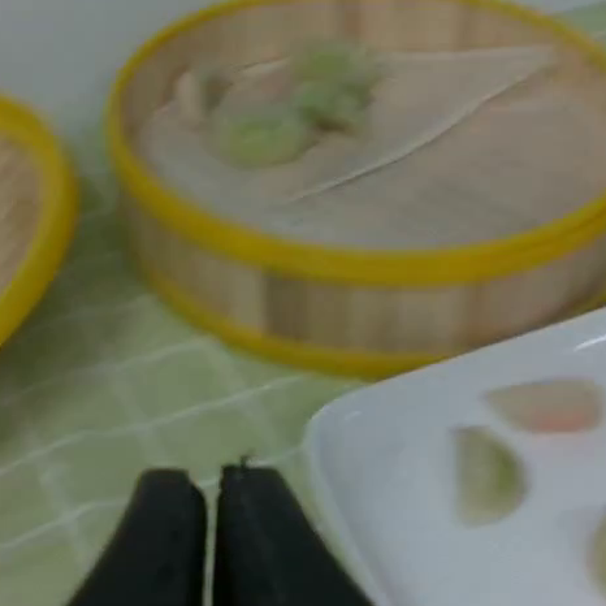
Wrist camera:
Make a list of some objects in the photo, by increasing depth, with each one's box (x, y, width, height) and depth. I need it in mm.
1. green dumpling: [455, 427, 73, 100]; 454 mm
2. beige dumpling: [485, 378, 120, 56]; 485 mm
3. green dumpling: [211, 104, 105, 65]; 599 mm
4. beige dumpling: [173, 68, 55, 61]; 636 mm

